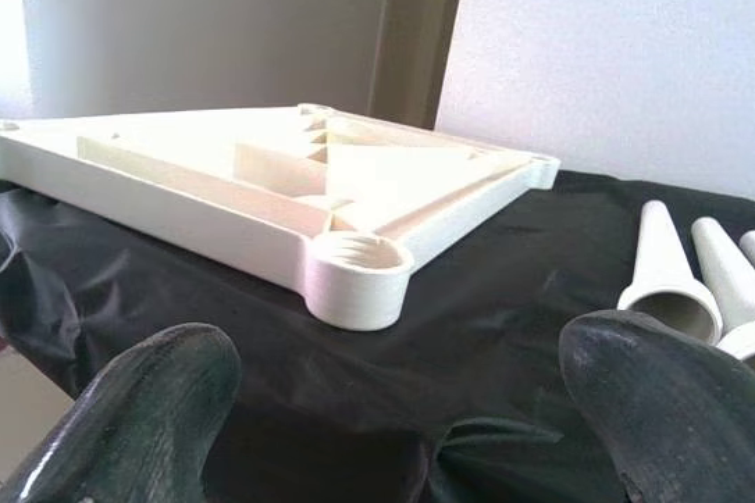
**Question:** How wide should I open the fingers to get around the round corner socket at 358,271, in centimetres?
**Answer:** around 4.8cm

